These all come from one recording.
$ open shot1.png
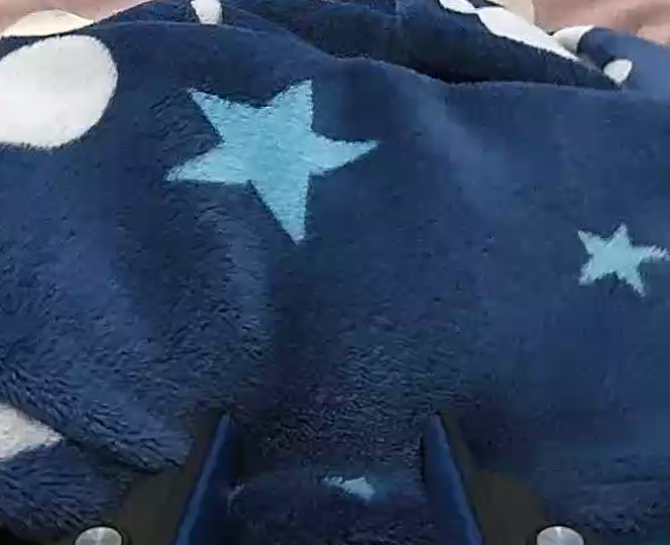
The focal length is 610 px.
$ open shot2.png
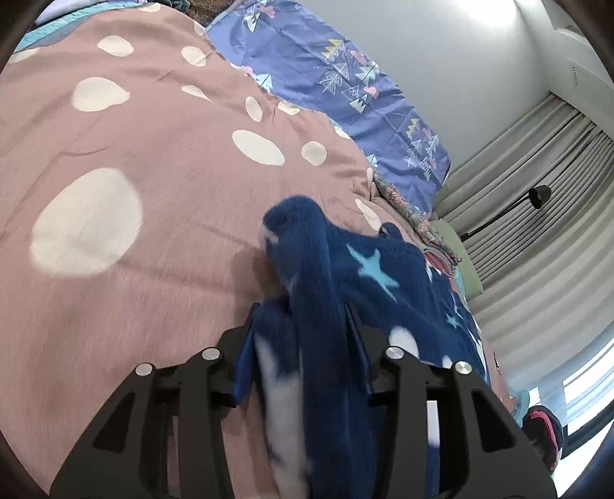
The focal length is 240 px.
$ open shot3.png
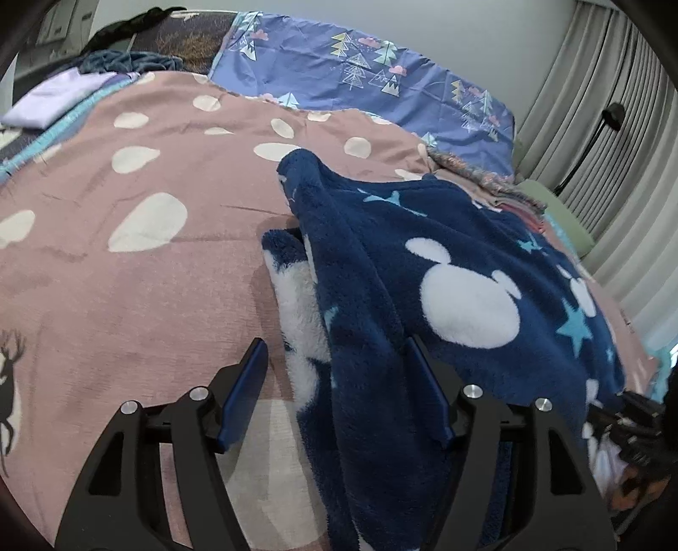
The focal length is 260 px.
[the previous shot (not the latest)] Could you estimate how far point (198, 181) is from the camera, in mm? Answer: 153 millimeters
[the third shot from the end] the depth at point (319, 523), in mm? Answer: 96 millimeters
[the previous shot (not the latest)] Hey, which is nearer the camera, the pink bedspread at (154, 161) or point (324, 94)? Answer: The pink bedspread at (154, 161)
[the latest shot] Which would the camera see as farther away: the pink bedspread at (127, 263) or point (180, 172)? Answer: Point (180, 172)
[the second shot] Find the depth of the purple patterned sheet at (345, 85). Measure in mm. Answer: 829 millimeters
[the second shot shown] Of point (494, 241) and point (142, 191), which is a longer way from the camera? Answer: Point (494, 241)
